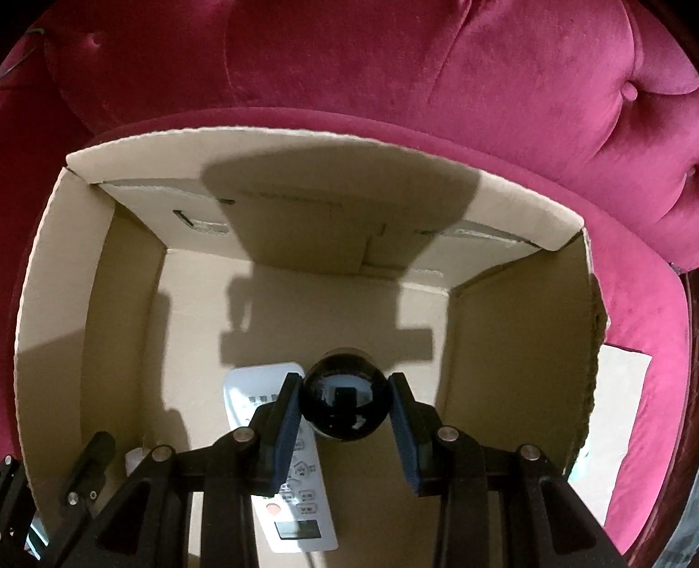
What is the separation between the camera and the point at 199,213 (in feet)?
0.408

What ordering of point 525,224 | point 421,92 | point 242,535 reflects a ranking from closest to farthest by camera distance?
point 242,535 → point 525,224 → point 421,92

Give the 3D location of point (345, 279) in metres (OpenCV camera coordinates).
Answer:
(-0.003, -0.003, 0.180)

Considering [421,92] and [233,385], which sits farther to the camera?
[421,92]

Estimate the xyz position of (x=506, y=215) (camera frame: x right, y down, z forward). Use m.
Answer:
(0.053, -0.024, 0.083)

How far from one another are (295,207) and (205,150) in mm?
43

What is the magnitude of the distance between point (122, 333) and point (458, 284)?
0.709 ft

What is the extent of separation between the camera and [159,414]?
0.485 feet

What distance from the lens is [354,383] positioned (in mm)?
102

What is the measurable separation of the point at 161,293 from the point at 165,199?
0.088 m

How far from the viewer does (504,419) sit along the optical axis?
0.102m

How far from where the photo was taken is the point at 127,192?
0.341 ft

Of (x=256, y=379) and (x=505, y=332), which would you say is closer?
(x=505, y=332)

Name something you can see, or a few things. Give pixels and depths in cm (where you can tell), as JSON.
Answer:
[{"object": "white remote control", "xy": [301, 508], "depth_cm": 12.6}, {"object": "pale flat card", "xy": [621, 403]}, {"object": "glossy black ball", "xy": [347, 396], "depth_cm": 10.1}, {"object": "red armchair", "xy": [397, 54]}, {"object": "open cardboard box", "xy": [53, 274]}]

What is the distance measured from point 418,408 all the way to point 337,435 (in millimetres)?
37

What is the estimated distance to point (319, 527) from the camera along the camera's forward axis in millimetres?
124

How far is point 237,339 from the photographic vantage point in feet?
0.545

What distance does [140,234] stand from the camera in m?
0.146
